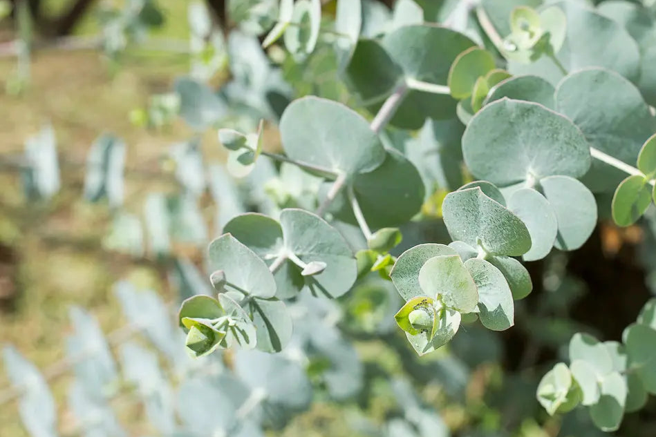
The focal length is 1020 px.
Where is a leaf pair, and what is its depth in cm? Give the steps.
Pixel: (533, 169)
Edges: (495, 101), (578, 247)
Apparent size = √((578 - 495)² + (247 - 101)²) = 168 px
Physical size ≈ 6.0 cm
Depth = focal length · physical size / apparent size = 1020 · 6.0 / 168 = 36.4 cm
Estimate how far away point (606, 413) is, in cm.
39.9
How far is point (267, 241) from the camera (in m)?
0.37
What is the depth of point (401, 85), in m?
0.42
